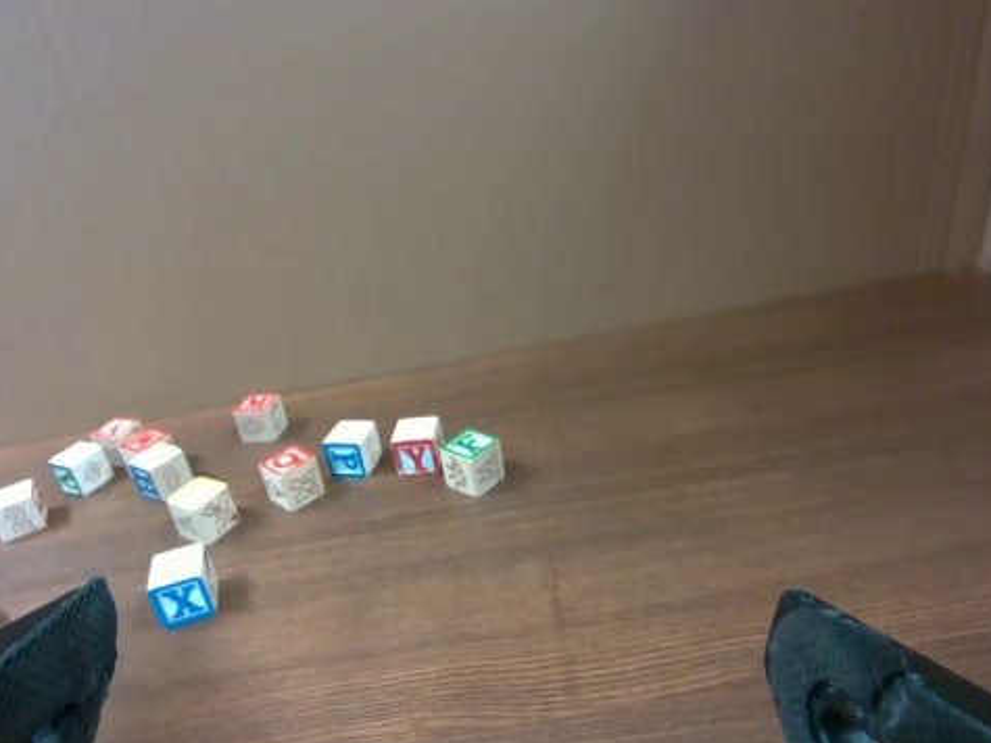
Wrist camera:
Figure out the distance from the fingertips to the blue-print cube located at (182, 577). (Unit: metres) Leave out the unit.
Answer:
0.314
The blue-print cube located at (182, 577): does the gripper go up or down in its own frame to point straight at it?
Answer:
down
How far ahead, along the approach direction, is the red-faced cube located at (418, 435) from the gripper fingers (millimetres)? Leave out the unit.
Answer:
332
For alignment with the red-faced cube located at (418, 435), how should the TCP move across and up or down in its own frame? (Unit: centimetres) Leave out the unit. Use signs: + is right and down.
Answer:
(-1.9, 15.9)
